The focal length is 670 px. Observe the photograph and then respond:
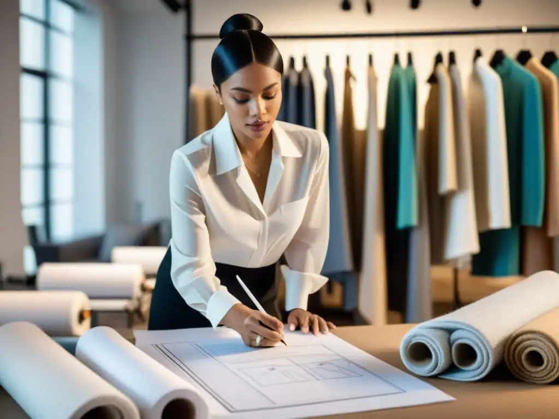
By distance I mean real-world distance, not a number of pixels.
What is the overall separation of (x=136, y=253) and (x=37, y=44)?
2.26 metres

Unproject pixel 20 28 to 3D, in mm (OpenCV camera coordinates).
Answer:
(-1421, -996, 3686)

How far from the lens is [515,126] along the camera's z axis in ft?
9.61

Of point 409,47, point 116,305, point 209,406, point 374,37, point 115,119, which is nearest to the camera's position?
point 209,406

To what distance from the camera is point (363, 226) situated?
3004mm

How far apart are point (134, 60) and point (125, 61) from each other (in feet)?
0.26

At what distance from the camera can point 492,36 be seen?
452 cm

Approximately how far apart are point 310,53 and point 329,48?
16 centimetres

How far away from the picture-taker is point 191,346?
41.9 inches

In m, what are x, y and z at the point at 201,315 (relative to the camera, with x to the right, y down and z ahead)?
(-0.16, 0.22, 1.37)

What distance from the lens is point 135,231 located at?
13.6 feet

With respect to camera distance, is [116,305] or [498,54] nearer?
[116,305]

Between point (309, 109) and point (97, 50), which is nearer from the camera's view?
point (309, 109)

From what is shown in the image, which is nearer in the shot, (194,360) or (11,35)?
(194,360)

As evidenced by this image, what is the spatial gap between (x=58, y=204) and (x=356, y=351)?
161 inches

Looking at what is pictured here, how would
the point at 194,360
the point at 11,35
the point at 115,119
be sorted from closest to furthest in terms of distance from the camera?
1. the point at 194,360
2. the point at 11,35
3. the point at 115,119

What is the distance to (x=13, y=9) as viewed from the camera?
351 centimetres

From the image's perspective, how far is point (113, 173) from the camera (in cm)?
520

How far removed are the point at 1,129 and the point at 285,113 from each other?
151 cm

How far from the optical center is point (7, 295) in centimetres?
129

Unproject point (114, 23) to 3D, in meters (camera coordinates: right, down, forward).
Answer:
(-1.25, -1.42, 5.11)

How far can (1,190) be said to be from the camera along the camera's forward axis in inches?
137

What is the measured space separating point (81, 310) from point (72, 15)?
4.06 m
